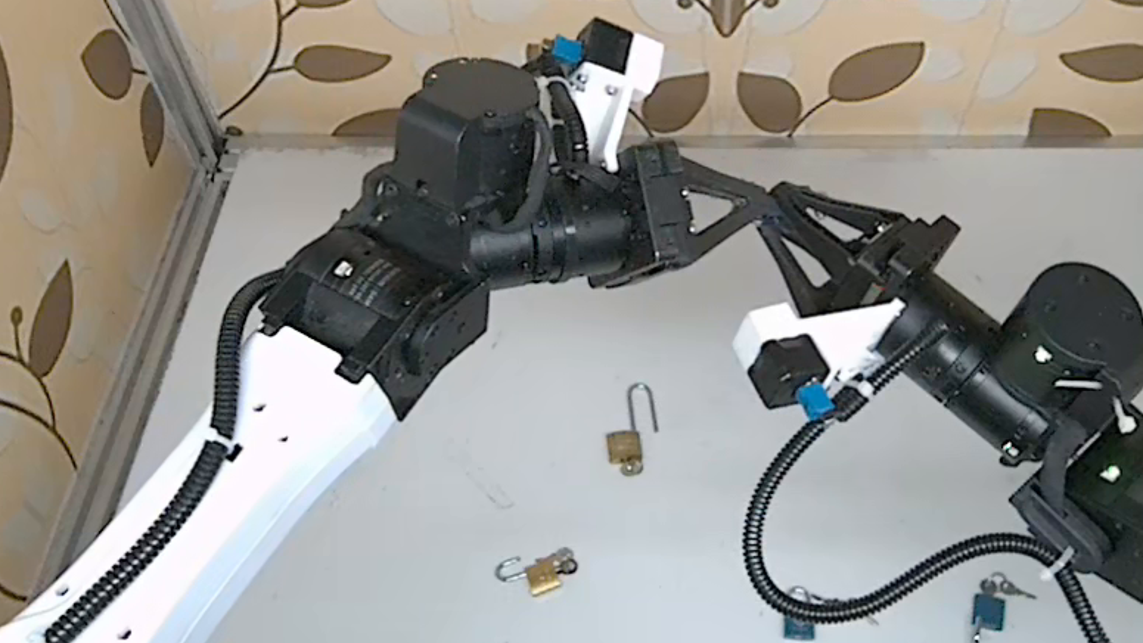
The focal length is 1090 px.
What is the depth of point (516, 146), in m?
0.52
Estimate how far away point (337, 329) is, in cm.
49.2
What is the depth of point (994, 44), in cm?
116.2
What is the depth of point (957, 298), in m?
0.61
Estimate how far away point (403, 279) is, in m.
0.50
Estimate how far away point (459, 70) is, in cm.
52.1
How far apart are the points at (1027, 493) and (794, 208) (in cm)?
20.3
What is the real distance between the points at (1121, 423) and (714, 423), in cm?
53.4
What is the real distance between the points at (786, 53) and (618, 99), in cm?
60.6
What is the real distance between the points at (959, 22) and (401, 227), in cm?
78.9
